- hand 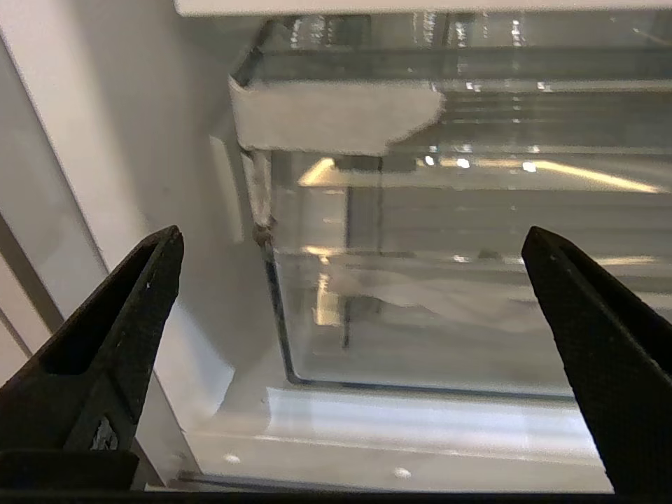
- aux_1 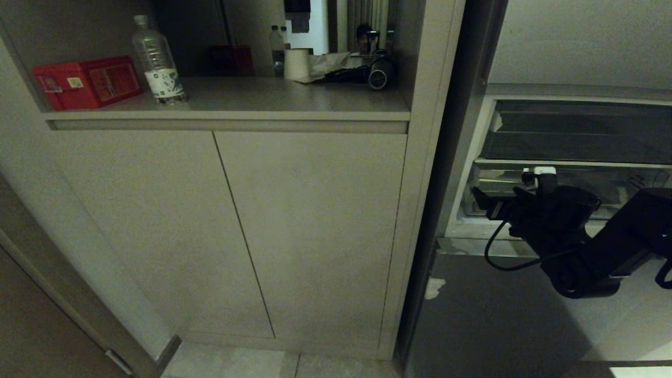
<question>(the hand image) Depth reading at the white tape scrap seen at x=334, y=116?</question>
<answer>5.7 in or so.</answer>
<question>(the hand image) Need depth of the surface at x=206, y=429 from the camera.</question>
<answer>That's 8.6 in.</answer>
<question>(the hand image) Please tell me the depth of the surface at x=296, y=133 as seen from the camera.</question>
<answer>Depth: 5.8 in.</answer>
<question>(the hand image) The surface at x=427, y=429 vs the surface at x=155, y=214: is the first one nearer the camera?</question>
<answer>Nope.</answer>
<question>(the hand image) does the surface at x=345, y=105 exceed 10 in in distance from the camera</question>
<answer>Nope.</answer>
